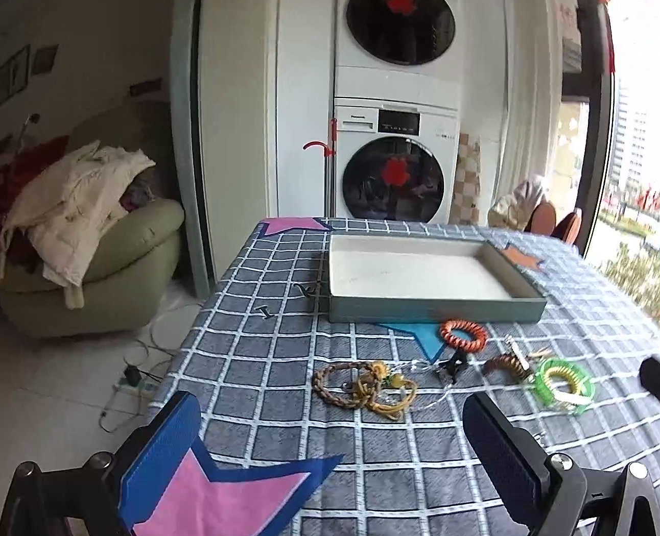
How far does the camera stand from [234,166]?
1.127 m

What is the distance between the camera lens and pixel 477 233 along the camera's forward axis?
66.6 cm

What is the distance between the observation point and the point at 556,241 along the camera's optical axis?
681 millimetres

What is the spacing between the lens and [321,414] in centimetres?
23.9

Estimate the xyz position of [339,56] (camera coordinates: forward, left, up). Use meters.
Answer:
(1.188, -0.041, 0.955)

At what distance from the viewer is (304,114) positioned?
52.19 inches

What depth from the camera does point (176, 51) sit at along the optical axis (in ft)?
2.974

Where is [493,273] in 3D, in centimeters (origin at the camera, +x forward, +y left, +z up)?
(48.1, -27.4, -0.3)

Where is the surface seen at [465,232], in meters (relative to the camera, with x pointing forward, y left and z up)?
(0.665, -0.305, 0.086)

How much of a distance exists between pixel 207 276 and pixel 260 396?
1.186 meters

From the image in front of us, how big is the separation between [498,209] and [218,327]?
1186 millimetres

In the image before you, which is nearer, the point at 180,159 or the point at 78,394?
the point at 78,394

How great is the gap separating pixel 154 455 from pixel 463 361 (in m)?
0.275

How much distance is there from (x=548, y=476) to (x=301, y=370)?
0.824 ft

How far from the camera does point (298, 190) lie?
149.0cm

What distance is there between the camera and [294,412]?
24.3cm

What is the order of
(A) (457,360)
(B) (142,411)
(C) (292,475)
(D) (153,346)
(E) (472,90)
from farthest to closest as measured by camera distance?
(E) (472,90)
(D) (153,346)
(B) (142,411)
(A) (457,360)
(C) (292,475)

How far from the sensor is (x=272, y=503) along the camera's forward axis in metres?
0.166

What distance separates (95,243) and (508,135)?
175.1 cm

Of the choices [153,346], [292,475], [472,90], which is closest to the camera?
[292,475]

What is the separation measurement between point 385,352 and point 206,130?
1102 millimetres

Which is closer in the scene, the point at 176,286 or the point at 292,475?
the point at 292,475

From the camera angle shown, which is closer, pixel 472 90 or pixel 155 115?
pixel 155 115
